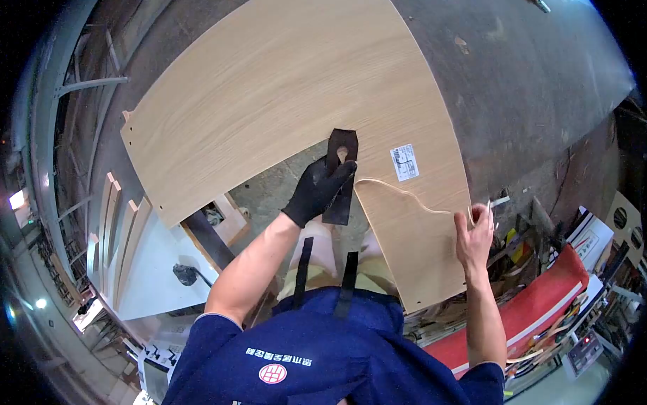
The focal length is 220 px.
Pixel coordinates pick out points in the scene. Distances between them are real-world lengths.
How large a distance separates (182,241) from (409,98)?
629 mm

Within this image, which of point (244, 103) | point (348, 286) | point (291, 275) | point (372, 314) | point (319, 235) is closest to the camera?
point (244, 103)

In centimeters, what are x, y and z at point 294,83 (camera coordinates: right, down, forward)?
(-4.9, -19.8, 32.2)

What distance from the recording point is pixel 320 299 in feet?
1.579

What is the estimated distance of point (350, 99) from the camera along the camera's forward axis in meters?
0.326

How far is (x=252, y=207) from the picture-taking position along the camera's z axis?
1.351 m

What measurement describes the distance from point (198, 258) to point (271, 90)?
46.8 centimetres

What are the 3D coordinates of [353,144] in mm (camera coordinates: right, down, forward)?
(50, -98, 355)

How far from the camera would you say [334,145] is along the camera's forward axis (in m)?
0.359

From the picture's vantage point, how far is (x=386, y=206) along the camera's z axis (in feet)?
1.270

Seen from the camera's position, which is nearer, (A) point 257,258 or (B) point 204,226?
(A) point 257,258

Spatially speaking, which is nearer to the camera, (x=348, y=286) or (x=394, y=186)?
(x=394, y=186)

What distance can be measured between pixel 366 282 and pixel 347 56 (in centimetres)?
52.7

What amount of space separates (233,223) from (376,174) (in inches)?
36.48

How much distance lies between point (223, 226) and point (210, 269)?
0.580 m

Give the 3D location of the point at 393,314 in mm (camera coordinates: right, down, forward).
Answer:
(174, 276, 467)

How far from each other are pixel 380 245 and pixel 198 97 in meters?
0.466

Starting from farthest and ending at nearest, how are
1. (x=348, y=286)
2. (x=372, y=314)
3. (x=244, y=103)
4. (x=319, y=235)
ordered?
(x=319, y=235) > (x=348, y=286) > (x=372, y=314) > (x=244, y=103)

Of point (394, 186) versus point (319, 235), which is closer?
point (394, 186)

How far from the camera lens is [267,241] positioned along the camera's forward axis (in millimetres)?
347

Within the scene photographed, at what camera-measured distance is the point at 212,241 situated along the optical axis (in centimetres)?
56.4

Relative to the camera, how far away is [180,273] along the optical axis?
1.673 ft

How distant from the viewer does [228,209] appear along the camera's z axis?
3.493ft
